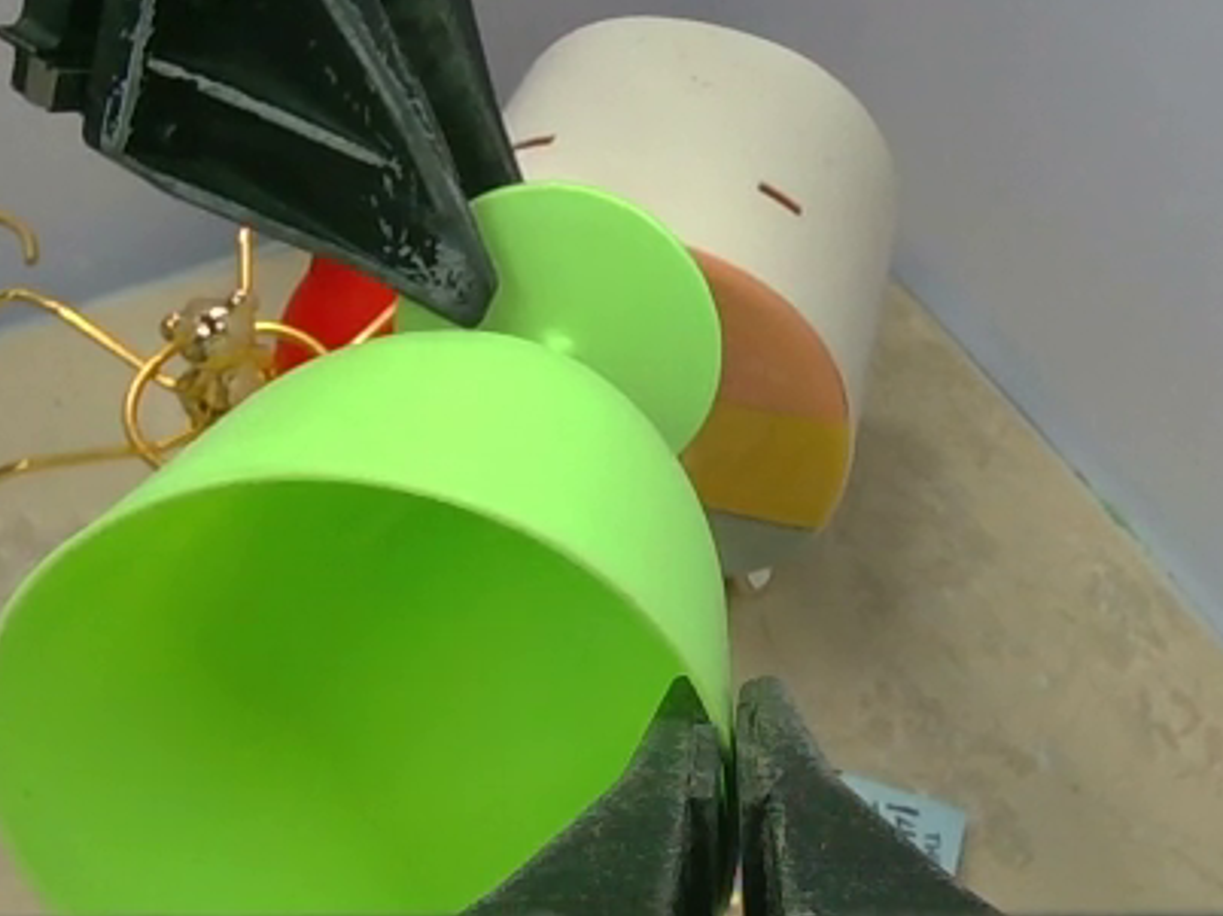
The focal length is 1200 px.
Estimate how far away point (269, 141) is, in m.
0.24
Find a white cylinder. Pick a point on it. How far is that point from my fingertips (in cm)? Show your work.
Where the fingertips would meet: at (732, 693), depth ≈ 15.0 cm
White cylinder: at (698, 123), depth ≈ 53.9 cm
Forward = object depth - fingertip depth = 53.9 - 15.0 = 38.9 cm
Right of the fingertips ≈ -1.9 cm
Down from the fingertips ≈ -21.6 cm
Straight-line distance = √(forward² + right² + down²) = √(38.9² + (-1.9)² + (-21.6)²) = 44.5 cm
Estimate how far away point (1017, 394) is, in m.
0.81
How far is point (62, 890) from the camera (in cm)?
13.4
